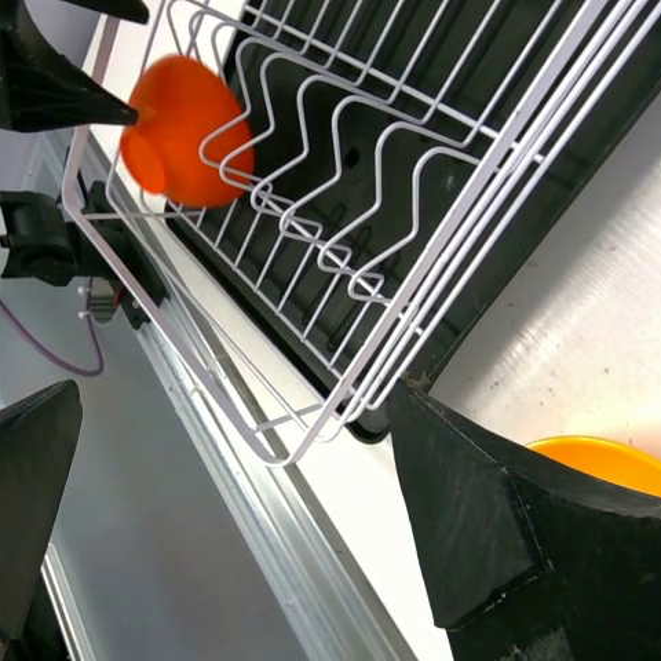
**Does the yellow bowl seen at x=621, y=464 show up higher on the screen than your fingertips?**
no

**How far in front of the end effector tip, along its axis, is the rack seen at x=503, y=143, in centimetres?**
9.6 cm

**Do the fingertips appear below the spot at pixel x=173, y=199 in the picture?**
yes

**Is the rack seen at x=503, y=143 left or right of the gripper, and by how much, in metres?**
0.096 m right

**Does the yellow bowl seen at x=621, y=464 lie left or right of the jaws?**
right

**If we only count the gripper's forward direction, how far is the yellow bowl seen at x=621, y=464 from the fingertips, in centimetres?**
3.7 cm

